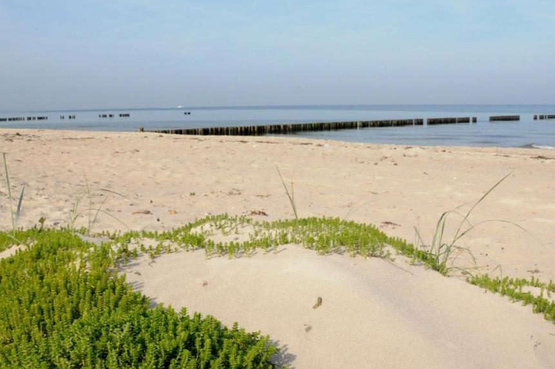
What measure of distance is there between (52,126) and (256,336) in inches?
2253

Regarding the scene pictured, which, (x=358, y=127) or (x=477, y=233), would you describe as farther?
(x=358, y=127)

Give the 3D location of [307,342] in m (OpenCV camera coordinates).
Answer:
(0.23, 1.20, 3.68)

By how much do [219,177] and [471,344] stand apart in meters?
9.73

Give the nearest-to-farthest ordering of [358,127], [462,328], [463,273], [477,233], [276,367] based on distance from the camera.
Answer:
1. [276,367]
2. [462,328]
3. [463,273]
4. [477,233]
5. [358,127]

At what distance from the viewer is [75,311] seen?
12.5 feet

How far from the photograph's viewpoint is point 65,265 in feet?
14.7

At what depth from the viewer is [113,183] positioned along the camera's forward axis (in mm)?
11686

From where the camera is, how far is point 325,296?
4.13 meters

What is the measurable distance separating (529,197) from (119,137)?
811 inches

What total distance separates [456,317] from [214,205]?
6.03 meters

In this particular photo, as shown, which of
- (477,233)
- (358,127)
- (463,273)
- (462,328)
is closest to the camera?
(462,328)

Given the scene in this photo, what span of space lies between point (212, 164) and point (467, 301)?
11674mm

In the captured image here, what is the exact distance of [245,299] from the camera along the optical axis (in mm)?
4161

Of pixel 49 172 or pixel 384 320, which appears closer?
pixel 384 320

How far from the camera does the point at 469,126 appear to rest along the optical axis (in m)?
52.2

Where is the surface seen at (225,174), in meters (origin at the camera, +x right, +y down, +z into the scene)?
(-1.42, -0.28, 13.53)

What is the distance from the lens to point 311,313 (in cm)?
398

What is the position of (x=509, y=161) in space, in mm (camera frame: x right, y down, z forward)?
(8176, -794, 16817)

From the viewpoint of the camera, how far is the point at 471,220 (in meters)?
8.67

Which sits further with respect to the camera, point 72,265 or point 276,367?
point 72,265

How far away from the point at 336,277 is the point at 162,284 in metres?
1.55

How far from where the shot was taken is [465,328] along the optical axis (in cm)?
410
